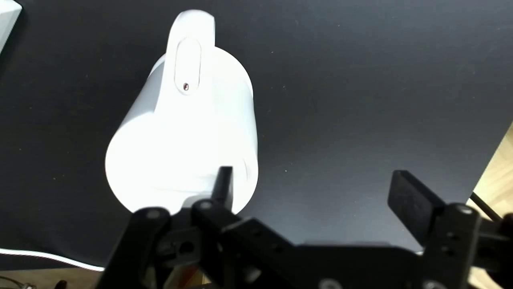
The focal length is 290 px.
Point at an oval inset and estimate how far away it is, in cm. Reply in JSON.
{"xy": [187, 64], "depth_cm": 20.3}
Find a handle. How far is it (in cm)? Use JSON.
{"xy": [194, 23], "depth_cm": 21.5}
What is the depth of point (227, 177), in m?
0.142
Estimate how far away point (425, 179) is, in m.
0.516
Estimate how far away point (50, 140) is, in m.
0.413
